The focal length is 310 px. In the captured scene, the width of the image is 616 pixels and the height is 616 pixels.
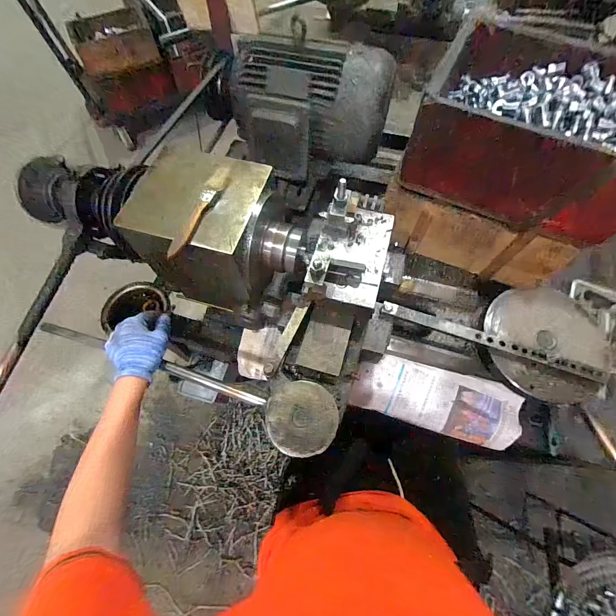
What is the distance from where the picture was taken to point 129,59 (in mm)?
1774

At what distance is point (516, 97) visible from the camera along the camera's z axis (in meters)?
0.52

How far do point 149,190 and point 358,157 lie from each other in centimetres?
38.5

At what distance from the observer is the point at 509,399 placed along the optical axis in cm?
55.8

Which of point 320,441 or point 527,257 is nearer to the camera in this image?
point 320,441

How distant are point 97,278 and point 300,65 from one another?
21.38 inches

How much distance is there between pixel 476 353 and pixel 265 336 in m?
0.38

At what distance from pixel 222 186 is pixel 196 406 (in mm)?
1061

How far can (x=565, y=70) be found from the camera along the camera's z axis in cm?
51.8

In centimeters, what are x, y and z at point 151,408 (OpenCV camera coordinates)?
(-67.5, 43.7, 130.0)

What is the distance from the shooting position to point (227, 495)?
44.41 inches

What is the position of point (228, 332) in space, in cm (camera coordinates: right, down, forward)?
(-17.4, 5.6, 66.4)

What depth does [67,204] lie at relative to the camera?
504 mm

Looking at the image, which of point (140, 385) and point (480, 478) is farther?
point (480, 478)

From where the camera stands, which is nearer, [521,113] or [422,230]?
[521,113]

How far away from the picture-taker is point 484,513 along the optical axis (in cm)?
57.2

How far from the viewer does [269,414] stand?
0.42 metres

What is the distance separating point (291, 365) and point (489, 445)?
40.3 cm

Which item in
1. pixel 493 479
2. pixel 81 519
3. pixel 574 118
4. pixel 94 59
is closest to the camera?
pixel 81 519

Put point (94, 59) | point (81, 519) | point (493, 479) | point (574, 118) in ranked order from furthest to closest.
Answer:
point (94, 59)
point (493, 479)
point (574, 118)
point (81, 519)

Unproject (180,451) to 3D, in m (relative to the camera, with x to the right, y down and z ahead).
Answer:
(-0.510, 0.579, 1.206)

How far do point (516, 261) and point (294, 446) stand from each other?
1.796 ft

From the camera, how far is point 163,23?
166.3 centimetres
